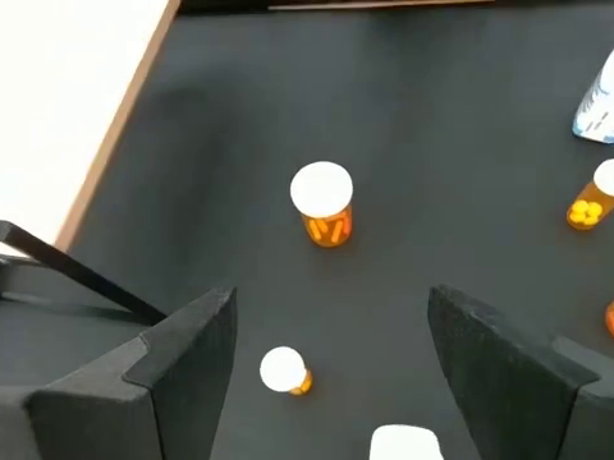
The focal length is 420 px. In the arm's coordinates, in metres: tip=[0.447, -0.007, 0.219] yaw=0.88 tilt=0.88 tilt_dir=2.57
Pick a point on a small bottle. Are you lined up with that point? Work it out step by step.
Small bottle: at (287, 369)
Going straight down, the gripper lands at: (353, 411)
Error right in the picture ≈ -0.039 m
Error up in the picture ≈ 0.017 m
Picture right, in the arm's axes = (cos(yaw), sin(yaw)) = (cos(0.88), sin(0.88)) = (0.637, 0.771)
Picture up, in the arm's axes = (-sin(yaw), cos(yaw)) = (-0.771, 0.637)
Move = error right × picture right + error up × picture up = -0.039 × (0.637, 0.771) + 0.017 × (-0.771, 0.637) = (-0.038, -0.019) m
Target = tip + move = (0.447, -0.007) + (-0.038, -0.019) = (0.409, -0.026) m
Distance to move = √((-0.038)² + (-0.019)²) = 0.042 m
Lined up (within 0.02 m)? 0.042 ≥ 0.02, so no
